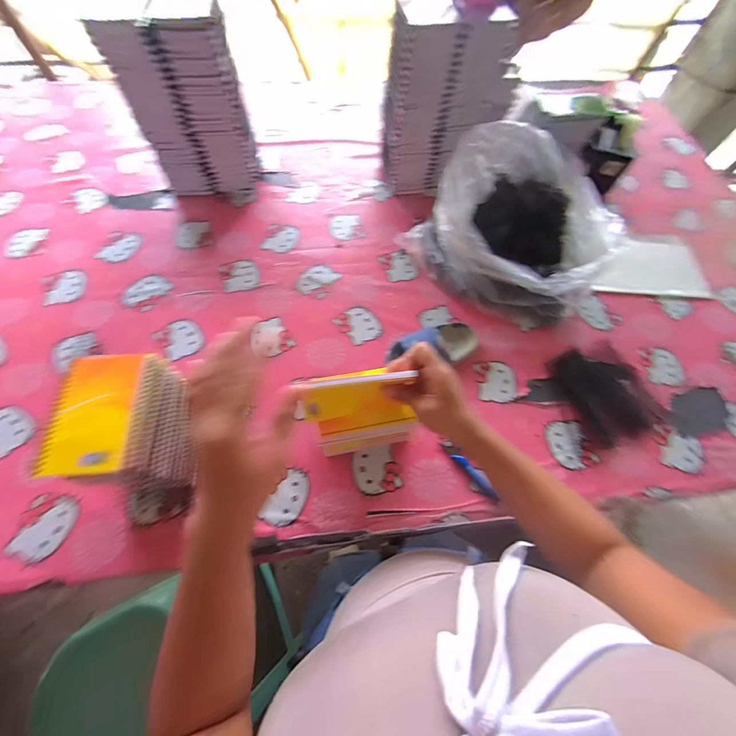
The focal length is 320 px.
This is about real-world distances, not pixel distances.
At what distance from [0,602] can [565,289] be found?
1.851m

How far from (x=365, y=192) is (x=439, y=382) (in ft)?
1.979

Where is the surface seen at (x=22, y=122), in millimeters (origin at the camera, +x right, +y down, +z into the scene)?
(-865, -615, 800)

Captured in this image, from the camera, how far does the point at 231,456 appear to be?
0.224 m

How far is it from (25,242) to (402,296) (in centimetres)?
76.0

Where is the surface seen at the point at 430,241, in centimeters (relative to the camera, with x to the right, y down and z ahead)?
(12.8, -26.2, 66.0)

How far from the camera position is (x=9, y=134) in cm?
78.5

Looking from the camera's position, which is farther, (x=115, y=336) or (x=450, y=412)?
(x=115, y=336)

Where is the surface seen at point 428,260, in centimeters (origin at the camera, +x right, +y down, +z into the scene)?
(12.4, -22.0, 65.5)

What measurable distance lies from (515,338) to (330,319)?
0.352 metres

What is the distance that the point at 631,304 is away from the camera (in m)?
0.675

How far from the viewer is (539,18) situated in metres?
1.001

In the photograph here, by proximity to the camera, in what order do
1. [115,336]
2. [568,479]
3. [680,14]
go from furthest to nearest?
[680,14] → [115,336] → [568,479]

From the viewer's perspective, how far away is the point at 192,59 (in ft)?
1.750

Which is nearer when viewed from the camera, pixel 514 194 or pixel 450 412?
pixel 450 412

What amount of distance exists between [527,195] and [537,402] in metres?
0.391

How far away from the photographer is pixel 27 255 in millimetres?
629

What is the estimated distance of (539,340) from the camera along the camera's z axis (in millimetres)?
611

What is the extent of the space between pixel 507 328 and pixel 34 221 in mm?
982

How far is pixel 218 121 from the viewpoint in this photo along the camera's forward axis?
611 mm

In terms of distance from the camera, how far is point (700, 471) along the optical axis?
511 millimetres

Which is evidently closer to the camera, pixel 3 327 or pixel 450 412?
pixel 450 412

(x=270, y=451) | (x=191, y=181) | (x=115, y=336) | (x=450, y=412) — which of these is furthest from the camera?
(x=191, y=181)
